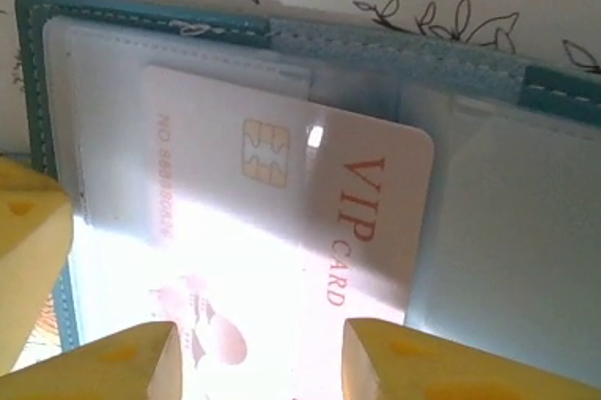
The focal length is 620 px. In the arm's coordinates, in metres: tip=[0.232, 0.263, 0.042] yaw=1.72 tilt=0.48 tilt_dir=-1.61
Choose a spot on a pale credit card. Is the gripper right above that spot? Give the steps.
Pale credit card: at (287, 200)
Where the gripper would land: (313, 274)
Error right in the image ≈ -0.005 m
Error up in the image ≈ 0.014 m
Image right, in the arm's axes = (cos(yaw), sin(yaw)) = (cos(1.72), sin(1.72)) = (-0.149, 0.989)
Image up, in the arm's axes = (-sin(yaw), cos(yaw)) = (-0.989, -0.149)
Move = error right × image right + error up × image up = -0.005 × (-0.149, 0.989) + 0.014 × (-0.989, -0.149) = (-0.013, -0.007) m
Goal = tip + move = (0.232, 0.263) + (-0.013, -0.007) = (0.219, 0.256) m
Length of the move = √((-0.013)² + (-0.007)²) = 0.015 m
Lined up (within 0.02 m)? 0.015 < 0.02, so yes
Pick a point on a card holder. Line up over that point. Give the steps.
Card holder: at (584, 238)
Where the gripper would land: (313, 274)
Error right in the image ≈ 0.042 m
Error up in the image ≈ 0.015 m
Image right, in the arm's axes = (cos(yaw), sin(yaw)) = (cos(1.72), sin(1.72)) = (-0.149, 0.989)
Image up, in the arm's axes = (-sin(yaw), cos(yaw)) = (-0.989, -0.149)
Move = error right × image right + error up × image up = 0.042 × (-0.149, 0.989) + 0.015 × (-0.989, -0.149) = (-0.021, 0.039) m
Goal = tip + move = (0.232, 0.263) + (-0.021, 0.039) = (0.211, 0.302) m
Length of the move = √((-0.021)² + 0.039²) = 0.044 m
Lined up already (within 0.02 m)? 0.044 ≥ 0.02, so no
